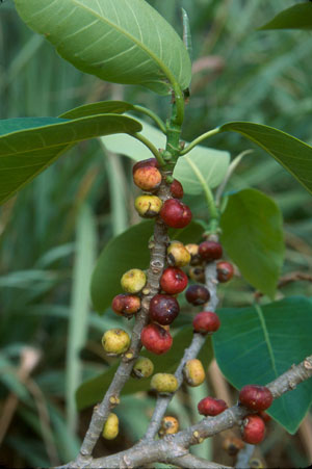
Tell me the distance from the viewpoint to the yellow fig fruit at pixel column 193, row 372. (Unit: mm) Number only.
276
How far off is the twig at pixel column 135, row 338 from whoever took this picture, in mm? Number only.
255
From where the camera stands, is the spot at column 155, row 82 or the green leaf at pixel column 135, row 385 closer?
spot at column 155, row 82
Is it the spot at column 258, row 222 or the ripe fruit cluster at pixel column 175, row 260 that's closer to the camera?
ripe fruit cluster at pixel column 175, row 260
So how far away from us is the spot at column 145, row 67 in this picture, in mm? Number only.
259
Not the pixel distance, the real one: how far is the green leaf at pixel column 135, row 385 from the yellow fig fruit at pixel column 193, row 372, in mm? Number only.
79
